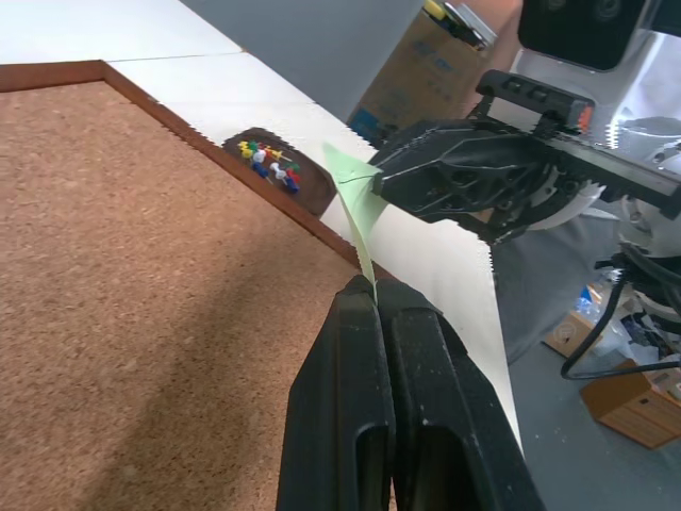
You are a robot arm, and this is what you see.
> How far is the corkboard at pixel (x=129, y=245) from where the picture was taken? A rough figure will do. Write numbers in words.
eighteen centimetres
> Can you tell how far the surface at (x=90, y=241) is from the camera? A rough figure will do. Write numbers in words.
seventeen centimetres
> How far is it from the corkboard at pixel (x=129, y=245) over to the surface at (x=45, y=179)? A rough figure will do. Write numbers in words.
five centimetres
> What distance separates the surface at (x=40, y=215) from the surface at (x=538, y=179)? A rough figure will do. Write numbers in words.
twenty centimetres
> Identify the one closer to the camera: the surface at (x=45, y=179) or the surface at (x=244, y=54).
the surface at (x=45, y=179)
